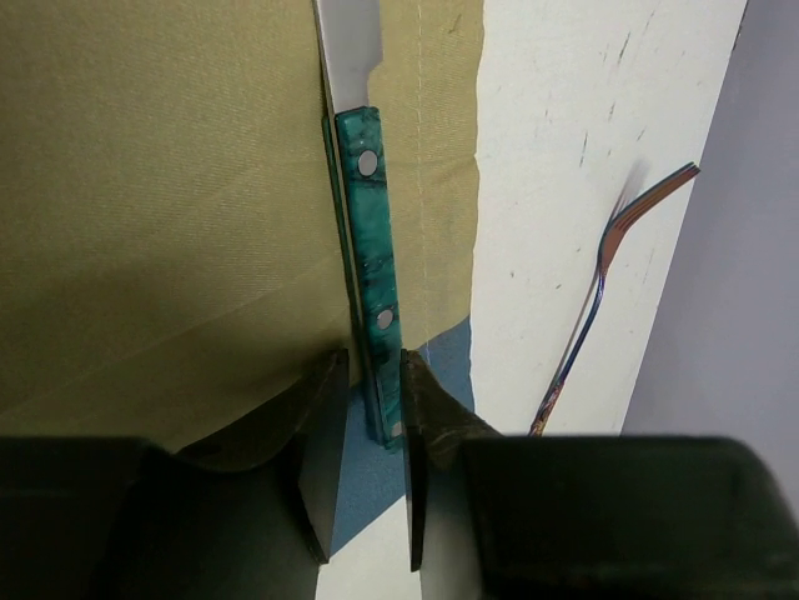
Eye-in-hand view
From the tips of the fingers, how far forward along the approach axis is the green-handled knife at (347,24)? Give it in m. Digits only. 0.04
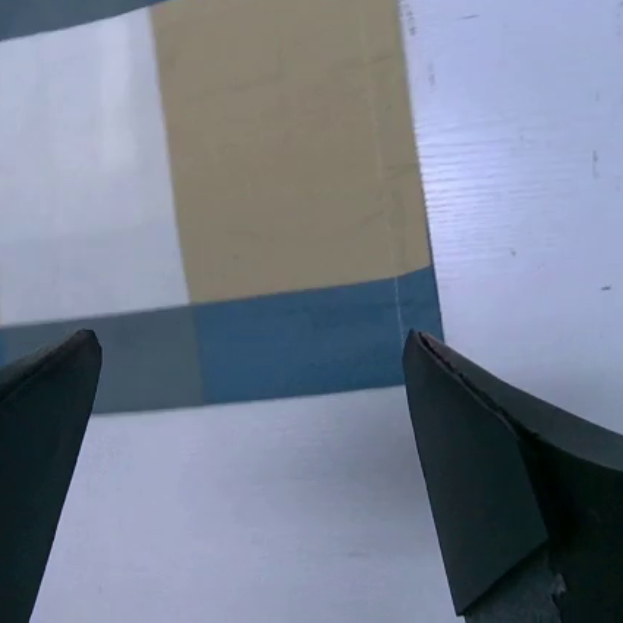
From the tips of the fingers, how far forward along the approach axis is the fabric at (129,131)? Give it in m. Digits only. 0.23
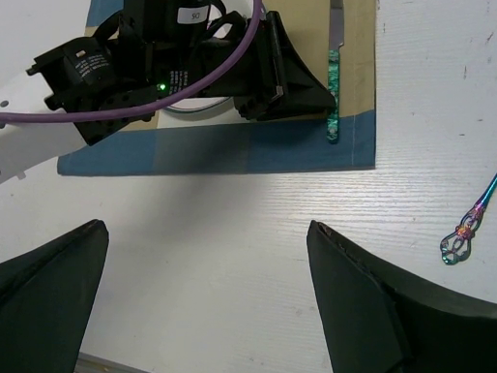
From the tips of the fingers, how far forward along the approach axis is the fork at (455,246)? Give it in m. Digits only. 0.10
